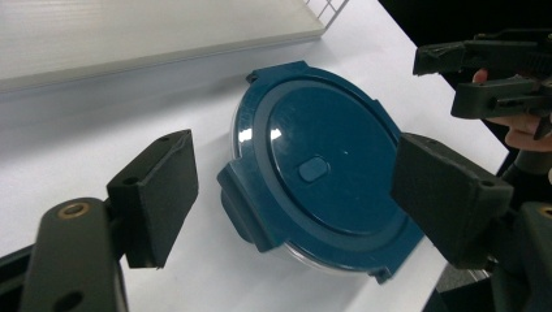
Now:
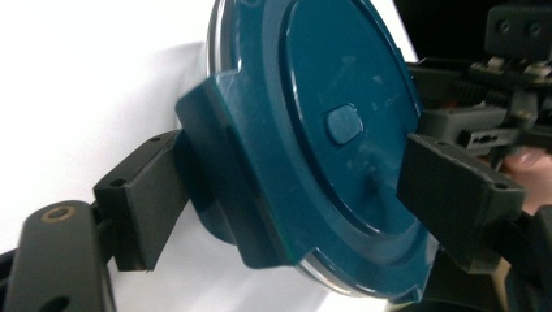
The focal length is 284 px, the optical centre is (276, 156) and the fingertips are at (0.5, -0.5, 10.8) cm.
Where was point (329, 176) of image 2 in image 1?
[302, 201]
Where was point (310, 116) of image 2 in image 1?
[286, 169]
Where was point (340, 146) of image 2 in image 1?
[309, 183]
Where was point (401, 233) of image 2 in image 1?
[377, 234]
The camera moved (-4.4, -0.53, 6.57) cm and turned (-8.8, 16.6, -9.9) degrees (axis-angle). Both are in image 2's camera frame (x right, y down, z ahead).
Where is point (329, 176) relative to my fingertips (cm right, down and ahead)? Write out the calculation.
Match in image 1: (302, 201)
Lens distortion: small
With the camera's turn undone = (302, 201) rotated by (8.8, -16.6, 9.9) degrees = (215, 154)
Disparity in x = 215 - 329 = -114 px
Pixels from centre = 215 - 276 = -61 px
Depth = (focal length · move right - pixels from centre · move ahead) / disparity = (284 · (-4.4) - (-61) · 6.57) / (-114) = (-1249.6 - (-400.77)) / (-114) = -848.83 / (-114) = 7.4 cm
Right of the camera = (x - centre x) · depth / focal length = (329 - 276) · 7.4 / 284 = 1.4 cm
Down from the camera = (y - centre y) · depth / focal length = (176 - 156) · 7.4 / 284 = 0.5 cm
Offset = (right, down, depth) - fingertips = (1.4, 0.5, 7.4) - (0.5, -0.5, 10.8) = (0.9, 1.0, -3.4) cm
Between the fingers? maybe
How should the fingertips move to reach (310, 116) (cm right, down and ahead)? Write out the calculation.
Match in image 1: (286, 169)
Lens distortion: small
With the camera's turn undone = (286, 169) rotated by (8.8, -16.6, 9.9) degrees = (204, 119)
Disparity in x = 204 - 310 = -106 px
Pixels from centre = 204 - 276 = -72 px
Depth = (focal length · move right - pixels from centre · move ahead) / disparity = (284 · (-4.4) - (-72) · 6.57) / (-106) = (-1249.6 - (-473.04)) / (-106) = -776.56 / (-106) = 7.3 cm
Right of the camera = (x - centre x) · depth / focal length = (310 - 276) · 7.3 / 284 = 0.9 cm
Down from the camera = (y - centre y) · depth / focal length = (116 - 156) · 7.3 / 284 = -1.0 cm
Offset = (right, down, depth) - fingertips = (0.9, -1.0, 7.3) - (0.5, -0.5, 10.8) = (0.4, -0.5, -3.5) cm
Between the fingers? maybe
